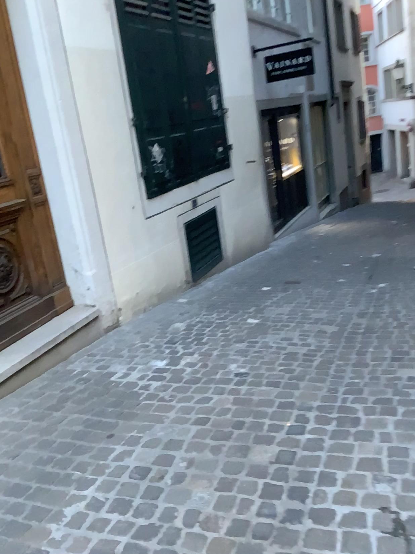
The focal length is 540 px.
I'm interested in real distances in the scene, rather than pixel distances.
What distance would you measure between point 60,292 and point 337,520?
2.68 meters

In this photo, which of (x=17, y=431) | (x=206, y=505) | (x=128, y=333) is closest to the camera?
(x=206, y=505)

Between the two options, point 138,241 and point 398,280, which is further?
point 398,280

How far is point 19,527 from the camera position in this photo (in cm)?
198

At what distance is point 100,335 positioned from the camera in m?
3.96

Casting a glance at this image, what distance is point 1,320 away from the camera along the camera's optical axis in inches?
133

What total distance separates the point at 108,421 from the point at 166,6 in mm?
3821

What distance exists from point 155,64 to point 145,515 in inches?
153

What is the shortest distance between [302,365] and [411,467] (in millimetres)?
1131

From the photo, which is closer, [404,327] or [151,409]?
[151,409]

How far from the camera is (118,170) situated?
4.23 metres

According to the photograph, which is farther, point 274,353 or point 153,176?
point 153,176

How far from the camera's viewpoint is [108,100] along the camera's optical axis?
160 inches

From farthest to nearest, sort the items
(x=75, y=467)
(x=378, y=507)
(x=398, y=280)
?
(x=398, y=280) > (x=75, y=467) > (x=378, y=507)

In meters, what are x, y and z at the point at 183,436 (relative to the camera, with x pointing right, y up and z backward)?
(-0.11, -0.72, -2.47)

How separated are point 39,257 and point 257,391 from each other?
6.02ft

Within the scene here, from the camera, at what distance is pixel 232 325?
3.97 meters

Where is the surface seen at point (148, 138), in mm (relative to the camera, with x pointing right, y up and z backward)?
(-508, 1194, -4597)

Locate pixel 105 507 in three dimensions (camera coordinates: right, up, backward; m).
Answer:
(-0.38, -0.86, -2.03)

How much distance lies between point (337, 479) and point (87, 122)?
297 centimetres

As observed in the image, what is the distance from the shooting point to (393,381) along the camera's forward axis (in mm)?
2779

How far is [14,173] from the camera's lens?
3517mm

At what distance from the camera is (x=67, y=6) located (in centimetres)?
370
